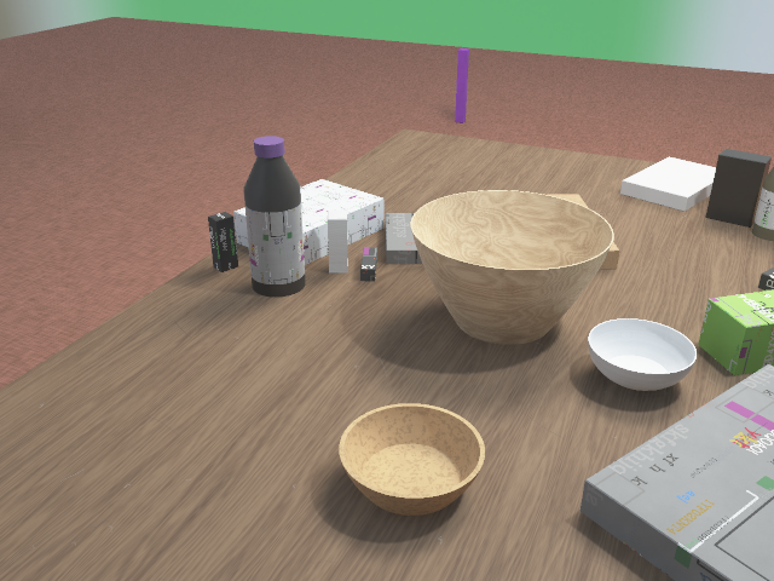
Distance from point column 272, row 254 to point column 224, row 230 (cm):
8.8 centimetres
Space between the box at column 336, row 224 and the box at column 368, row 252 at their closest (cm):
1.5 centimetres
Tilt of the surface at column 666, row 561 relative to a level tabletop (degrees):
90 deg
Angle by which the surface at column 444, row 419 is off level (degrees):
69 deg
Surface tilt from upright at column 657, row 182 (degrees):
89 deg
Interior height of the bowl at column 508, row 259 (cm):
9.8 centimetres
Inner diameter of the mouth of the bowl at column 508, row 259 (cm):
18.7 centimetres
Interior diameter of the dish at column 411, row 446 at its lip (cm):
9.8 centimetres
